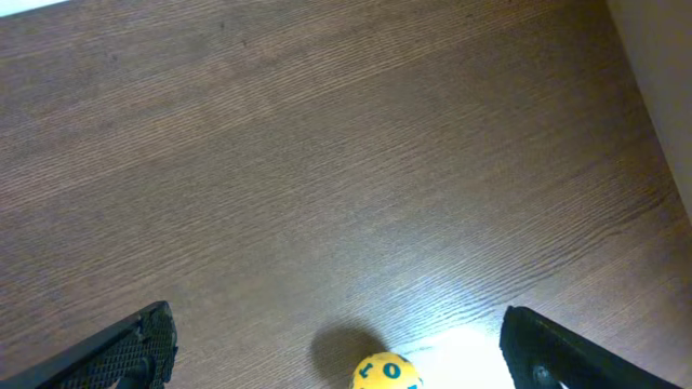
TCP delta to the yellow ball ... 0.034 m to the right; 0.179 m down; 0.126 m forward
